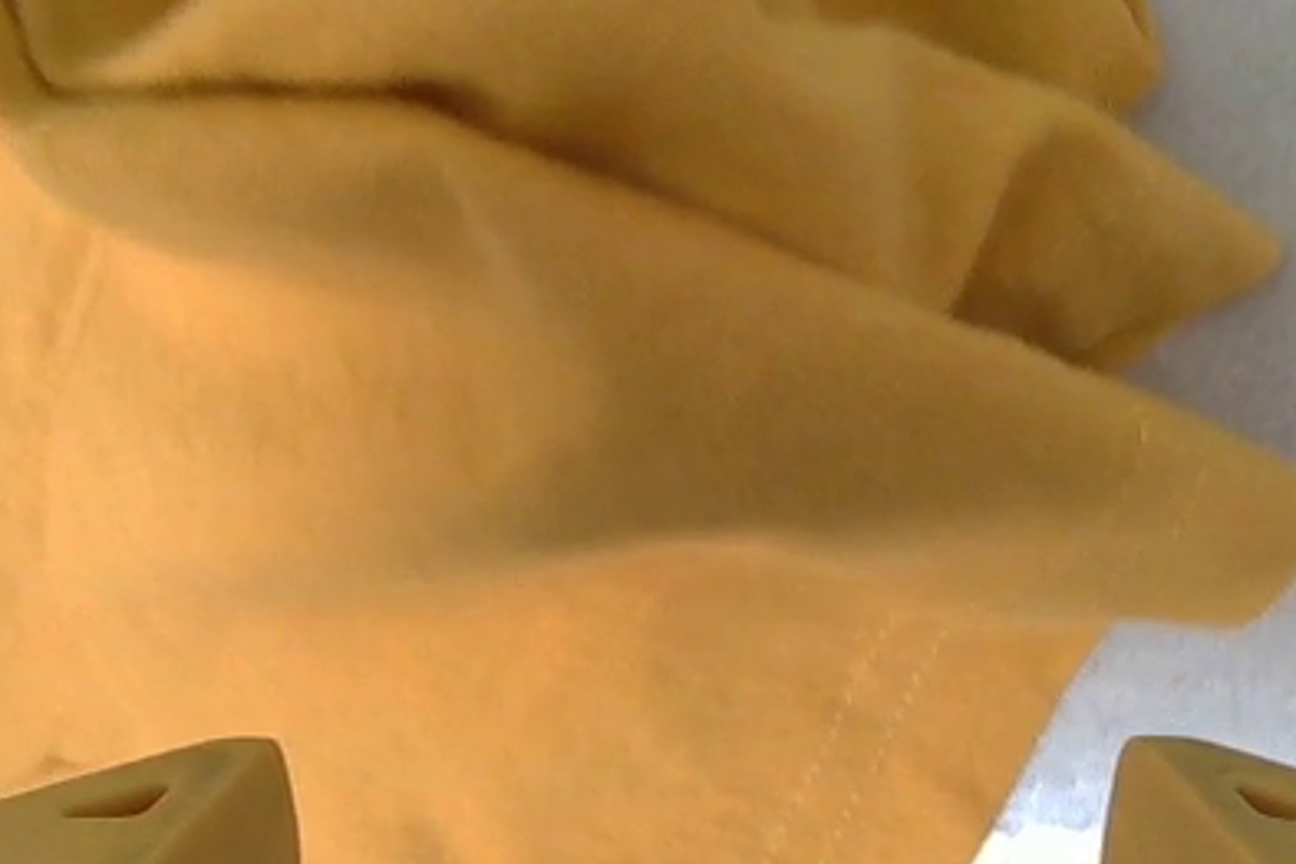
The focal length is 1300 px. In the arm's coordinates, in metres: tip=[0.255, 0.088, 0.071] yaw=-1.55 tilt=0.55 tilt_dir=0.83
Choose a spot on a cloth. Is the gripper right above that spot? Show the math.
Cloth: at (549, 11)
Spot straight below the gripper: (888, 609)
Error right in the image ≈ -0.011 m
Error up in the image ≈ 0.056 m
Image right, in the arm's axes = (cos(yaw), sin(yaw)) = (cos(-1.55), sin(-1.55)) = (0.021, -1.000)
Image up, in the arm's axes = (-sin(yaw), cos(yaw)) = (1.000, 0.021)
Move = error right × image right + error up × image up = -0.011 × (0.021, -1.000) + 0.056 × (1.000, 0.021) = (0.056, 0.012) m
Target = tip + move = (0.255, 0.088) + (0.056, 0.012) = (0.311, 0.100) m
Length of the move = √(0.056² + 0.012²) = 0.057 m
Lined up (within 0.02 m)? 0.057 ≥ 0.02, so no
